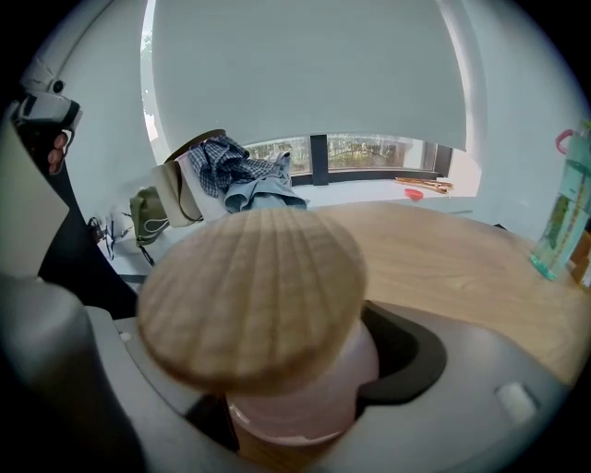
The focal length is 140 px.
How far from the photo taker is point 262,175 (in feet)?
1.404

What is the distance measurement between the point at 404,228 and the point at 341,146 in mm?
758

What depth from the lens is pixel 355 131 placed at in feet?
1.645

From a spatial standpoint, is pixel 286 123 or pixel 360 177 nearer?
pixel 286 123

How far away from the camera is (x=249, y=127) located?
0.507m

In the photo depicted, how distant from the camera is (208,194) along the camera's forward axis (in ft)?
1.161

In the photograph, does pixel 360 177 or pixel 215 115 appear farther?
pixel 360 177

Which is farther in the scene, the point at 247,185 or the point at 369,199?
the point at 369,199

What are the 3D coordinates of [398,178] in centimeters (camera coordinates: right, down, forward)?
(56.8, -31.2, 65.4)

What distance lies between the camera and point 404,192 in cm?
48.9

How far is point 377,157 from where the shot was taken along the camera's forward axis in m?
0.795

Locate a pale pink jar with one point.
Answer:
(305,401)

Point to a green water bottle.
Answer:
[564, 212]

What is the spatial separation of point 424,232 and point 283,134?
621mm

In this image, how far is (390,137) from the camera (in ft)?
1.629

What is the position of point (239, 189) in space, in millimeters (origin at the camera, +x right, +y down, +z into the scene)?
(-159, -122, 357)

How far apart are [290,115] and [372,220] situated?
0.557 m

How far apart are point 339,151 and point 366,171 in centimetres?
20.5

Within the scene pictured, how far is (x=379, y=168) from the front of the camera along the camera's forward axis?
0.715 m
